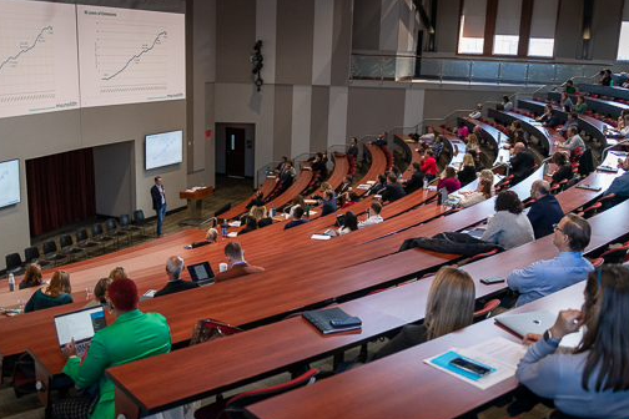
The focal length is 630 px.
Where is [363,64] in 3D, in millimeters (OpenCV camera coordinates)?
(1485, -4373, 19005)

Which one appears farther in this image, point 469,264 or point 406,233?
point 406,233

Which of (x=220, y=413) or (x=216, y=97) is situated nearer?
(x=220, y=413)

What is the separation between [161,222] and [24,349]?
1104 cm

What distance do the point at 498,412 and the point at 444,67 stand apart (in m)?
16.3

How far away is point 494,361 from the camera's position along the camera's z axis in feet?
8.67

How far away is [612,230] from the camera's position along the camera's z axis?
5162mm

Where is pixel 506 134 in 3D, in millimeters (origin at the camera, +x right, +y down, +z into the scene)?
(4644, -1829, 15238)

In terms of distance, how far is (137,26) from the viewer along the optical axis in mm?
14031

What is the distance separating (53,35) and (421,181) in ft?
24.2

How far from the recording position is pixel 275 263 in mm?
5969

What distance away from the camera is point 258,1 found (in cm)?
1909

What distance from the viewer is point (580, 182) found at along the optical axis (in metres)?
7.68

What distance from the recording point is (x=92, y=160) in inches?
606

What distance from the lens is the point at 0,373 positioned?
364 centimetres

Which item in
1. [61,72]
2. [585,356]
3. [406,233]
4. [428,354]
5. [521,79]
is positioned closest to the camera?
[585,356]

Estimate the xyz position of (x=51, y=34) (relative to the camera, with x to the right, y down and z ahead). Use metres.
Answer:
(-4.89, -3.26, 11.82)

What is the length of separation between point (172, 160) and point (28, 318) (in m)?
12.2

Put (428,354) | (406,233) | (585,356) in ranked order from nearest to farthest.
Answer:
1. (585,356)
2. (428,354)
3. (406,233)

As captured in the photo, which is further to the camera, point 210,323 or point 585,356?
point 210,323

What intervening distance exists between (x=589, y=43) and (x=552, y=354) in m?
20.6

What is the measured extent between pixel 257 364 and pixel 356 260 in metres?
2.65

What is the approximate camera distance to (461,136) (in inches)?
649
